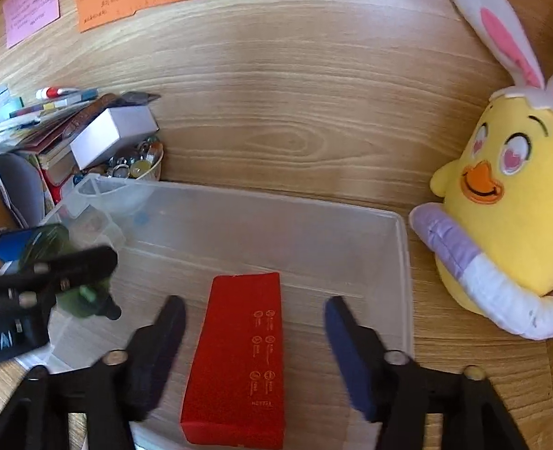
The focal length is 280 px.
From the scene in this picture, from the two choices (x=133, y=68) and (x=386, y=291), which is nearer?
(x=386, y=291)

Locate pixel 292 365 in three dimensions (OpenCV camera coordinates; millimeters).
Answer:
(12, 93, 172)

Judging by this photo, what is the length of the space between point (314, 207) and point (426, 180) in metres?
0.17

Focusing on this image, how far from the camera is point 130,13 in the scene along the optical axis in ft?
0.67

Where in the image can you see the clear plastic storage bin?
(403, 259)

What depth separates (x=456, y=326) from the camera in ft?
0.61

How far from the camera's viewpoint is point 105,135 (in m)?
0.23

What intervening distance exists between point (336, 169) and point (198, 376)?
0.23 meters

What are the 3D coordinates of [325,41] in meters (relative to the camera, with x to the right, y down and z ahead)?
(0.045, -0.160, 0.208)

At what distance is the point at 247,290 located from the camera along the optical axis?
207 millimetres

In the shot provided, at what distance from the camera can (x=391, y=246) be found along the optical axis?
0.17 m

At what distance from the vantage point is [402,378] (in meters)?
0.06

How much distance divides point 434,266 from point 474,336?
0.08 metres

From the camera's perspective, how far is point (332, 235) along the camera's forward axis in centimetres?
19.4

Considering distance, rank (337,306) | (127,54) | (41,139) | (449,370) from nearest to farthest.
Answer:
(337,306) < (449,370) < (41,139) < (127,54)

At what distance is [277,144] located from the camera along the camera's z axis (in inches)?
11.24

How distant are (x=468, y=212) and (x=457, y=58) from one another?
0.14m

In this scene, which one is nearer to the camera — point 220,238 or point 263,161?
point 220,238
